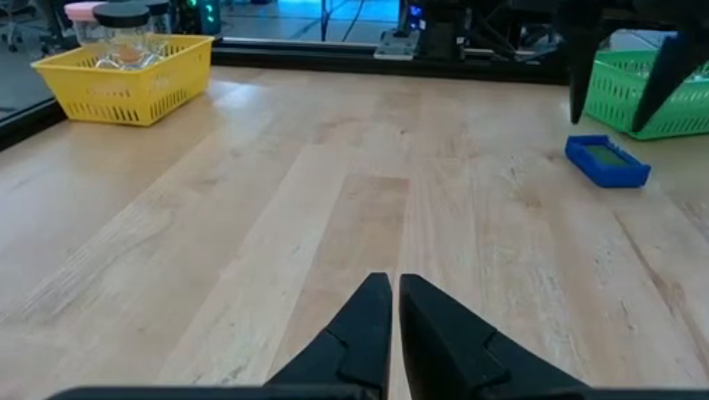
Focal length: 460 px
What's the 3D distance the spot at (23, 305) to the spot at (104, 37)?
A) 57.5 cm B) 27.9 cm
B

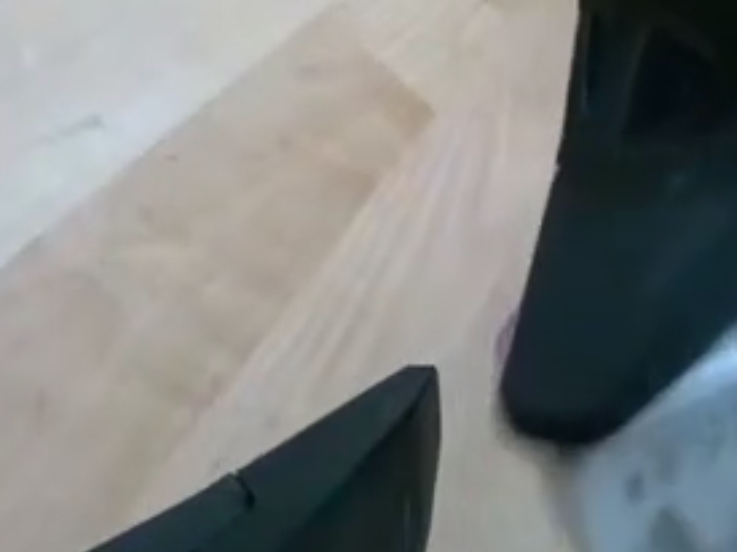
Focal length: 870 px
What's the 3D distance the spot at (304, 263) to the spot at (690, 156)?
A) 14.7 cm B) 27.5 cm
A

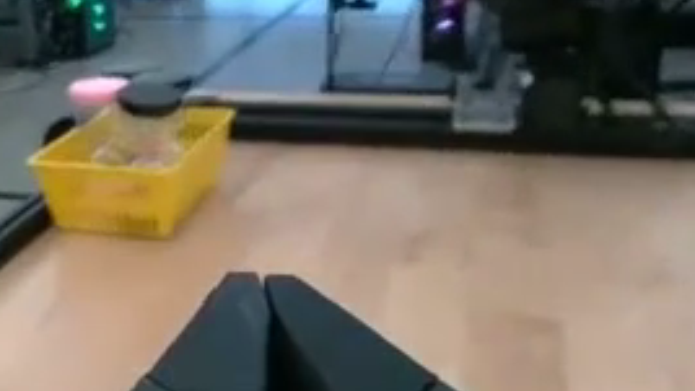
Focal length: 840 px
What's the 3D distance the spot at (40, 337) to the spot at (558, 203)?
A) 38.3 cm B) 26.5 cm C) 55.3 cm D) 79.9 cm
A

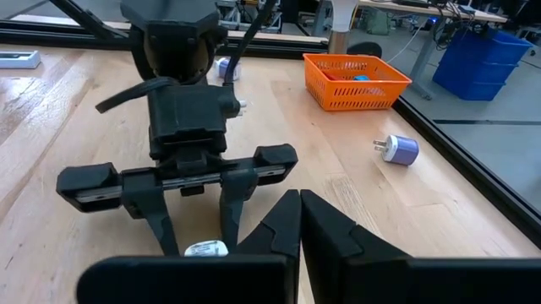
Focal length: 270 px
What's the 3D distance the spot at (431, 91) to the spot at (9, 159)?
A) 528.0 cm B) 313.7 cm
B

